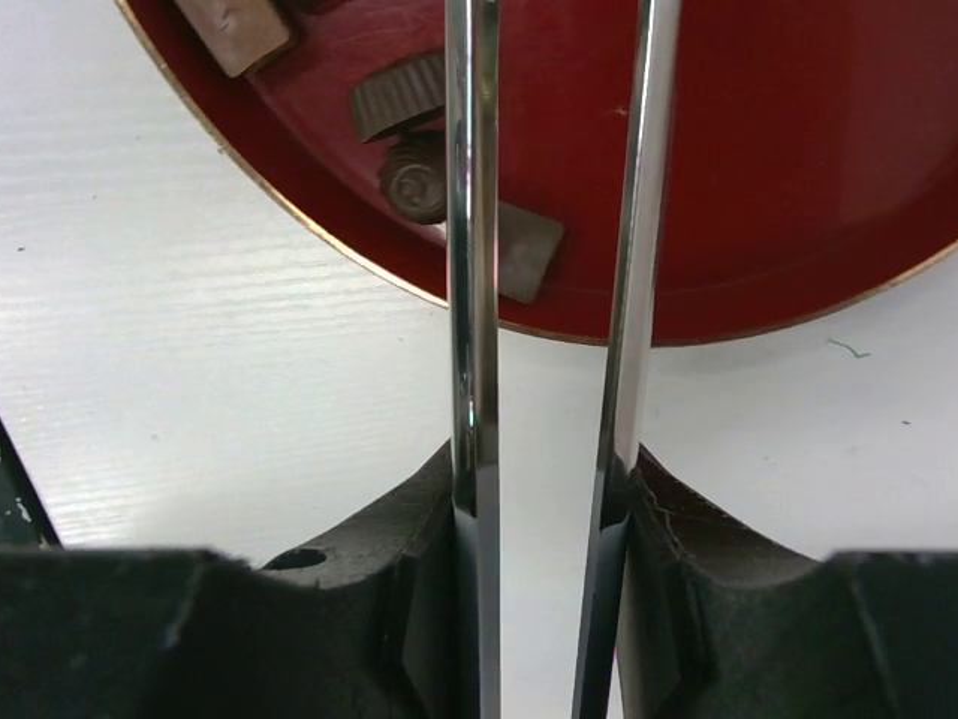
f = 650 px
Camera view: the red plate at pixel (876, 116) left or right of the gripper?

right

By how much should the gripper move forward to bring its tips level with the red plate? Answer in inches.

4.1

